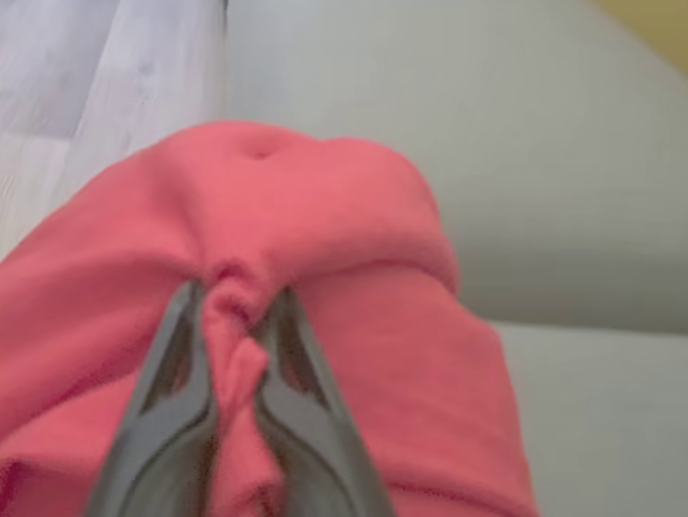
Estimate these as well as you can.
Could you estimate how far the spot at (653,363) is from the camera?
0.456 m
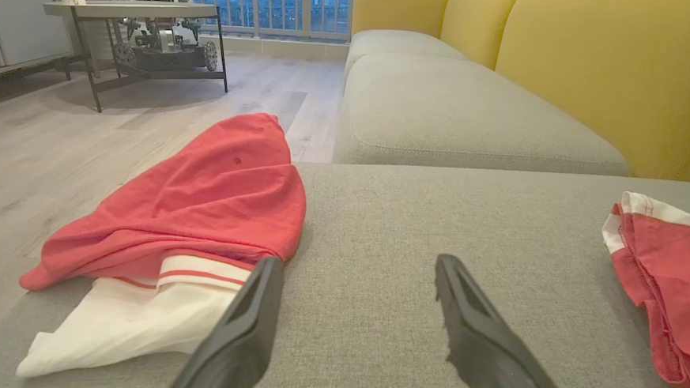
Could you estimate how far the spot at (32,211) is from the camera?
1.085 m
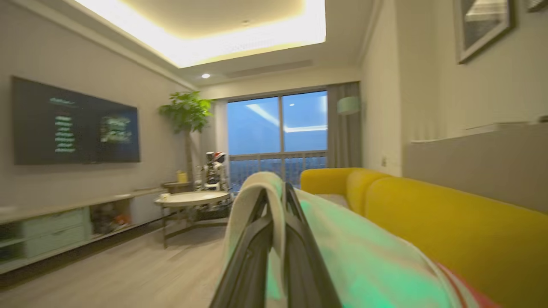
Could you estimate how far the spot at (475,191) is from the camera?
0.805 m
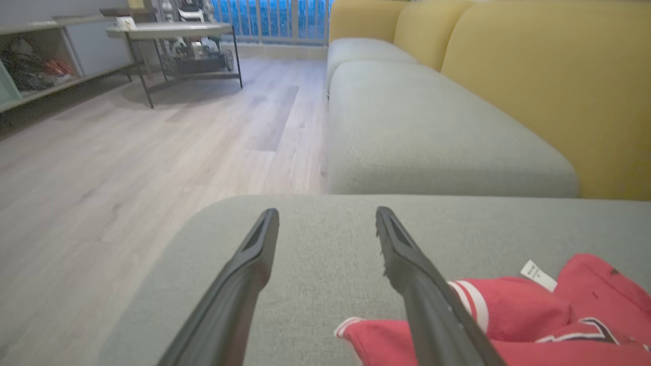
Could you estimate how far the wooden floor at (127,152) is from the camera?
1.168 m
